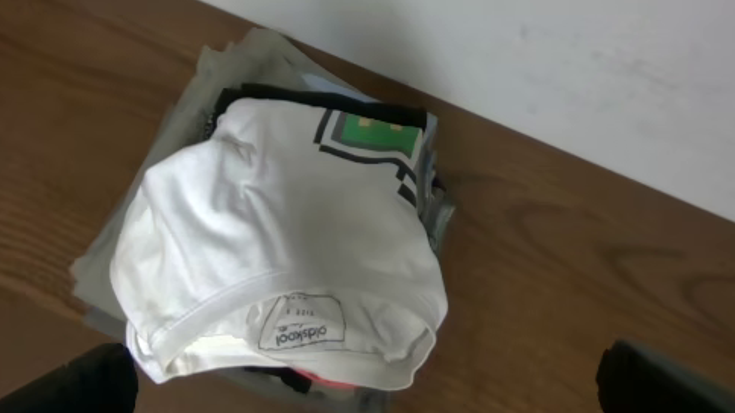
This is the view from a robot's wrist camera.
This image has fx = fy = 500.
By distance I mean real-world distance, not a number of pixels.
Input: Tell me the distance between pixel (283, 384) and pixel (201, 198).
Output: about 6.5in
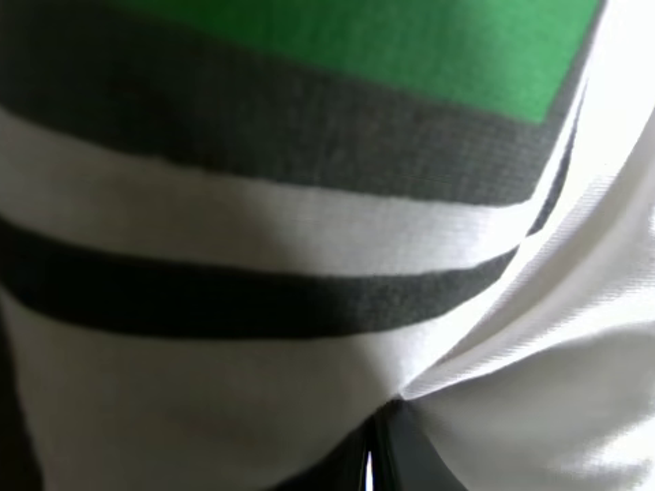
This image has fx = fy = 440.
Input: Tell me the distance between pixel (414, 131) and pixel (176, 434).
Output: about 2.4in
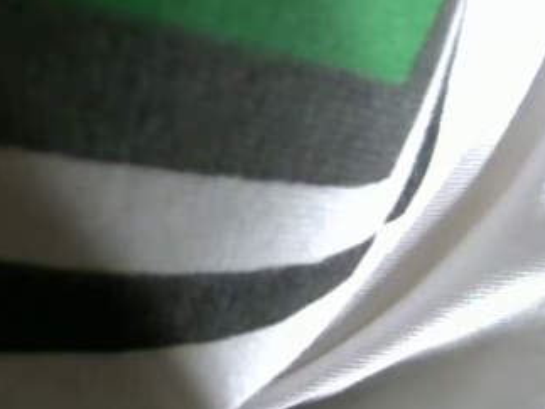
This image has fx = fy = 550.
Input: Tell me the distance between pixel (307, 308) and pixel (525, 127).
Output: about 2.6in
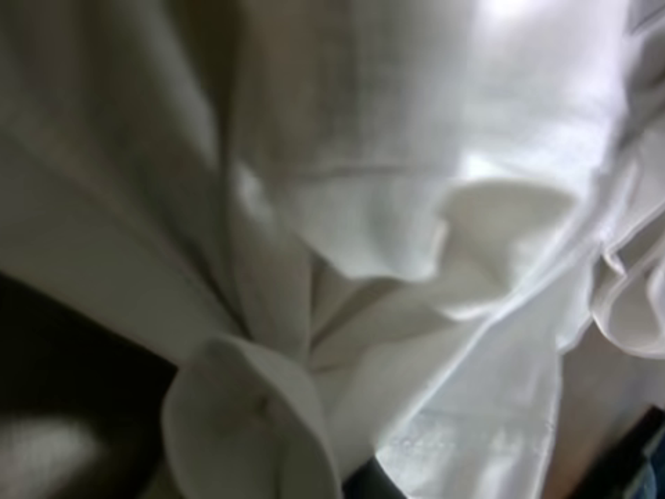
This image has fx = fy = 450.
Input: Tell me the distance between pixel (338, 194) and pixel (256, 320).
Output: about 1.4in
